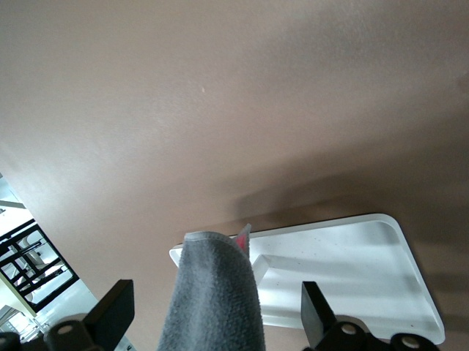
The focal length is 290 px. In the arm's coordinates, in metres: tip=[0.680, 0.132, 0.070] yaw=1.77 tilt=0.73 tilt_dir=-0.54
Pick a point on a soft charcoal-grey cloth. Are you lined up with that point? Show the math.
Soft charcoal-grey cloth: at (214, 295)
Spot straight below the gripper: (219, 285)
Offset right in the image ≈ 0.005 m
Offset up in the image ≈ 0.010 m (measured parallel to the ground, though from here the point appears below the landing spot)
Image right, in the arm's axes = (cos(yaw), sin(yaw)) = (cos(1.77), sin(1.77)) = (-0.198, 0.980)
Image up, in the arm's axes = (-sin(yaw), cos(yaw)) = (-0.980, -0.198)
Move = offset right × image right + offset up × image up = 0.005 × (-0.198, 0.980) + 0.010 × (-0.980, -0.198) = (-0.011, 0.003) m
Goal = tip + move = (0.680, 0.132) + (-0.011, 0.003) = (0.669, 0.135) m
Length of the move = √((-0.011)² + 0.003²) = 0.011 m
Lined up (within 0.02 m)? 0.011 < 0.02, so yes
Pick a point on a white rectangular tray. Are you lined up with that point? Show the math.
White rectangular tray: at (352, 266)
Spot straight below the gripper: (219, 285)
Offset right in the image ≈ 0.063 m
Offset up in the image ≈ -0.021 m (measured parallel to the ground, though from here the point appears above the landing spot)
Image right, in the arm's axes = (cos(yaw), sin(yaw)) = (cos(1.77), sin(1.77)) = (-0.198, 0.980)
Image up, in the arm's axes = (-sin(yaw), cos(yaw)) = (-0.980, -0.198)
Move = offset right × image right + offset up × image up = 0.063 × (-0.198, 0.980) + (-0.021) × (-0.980, -0.198) = (0.008, 0.066) m
Goal = tip + move = (0.680, 0.132) + (0.008, 0.066) = (0.688, 0.198) m
Length of the move = √(0.008² + 0.066²) = 0.066 m
Lined up (within 0.02 m)? 0.066 ≥ 0.02, so no
